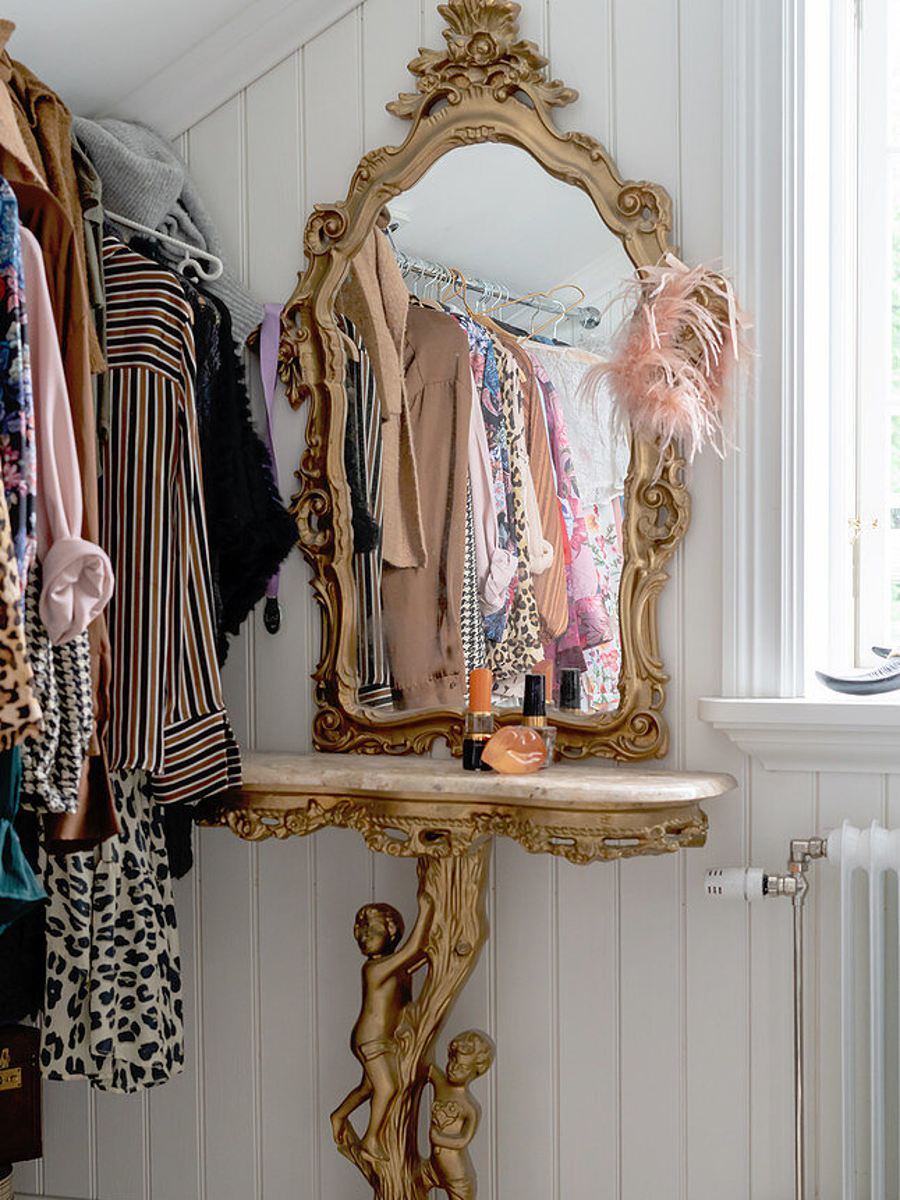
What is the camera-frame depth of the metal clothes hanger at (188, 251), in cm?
243.8
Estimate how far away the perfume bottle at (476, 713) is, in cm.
226.8
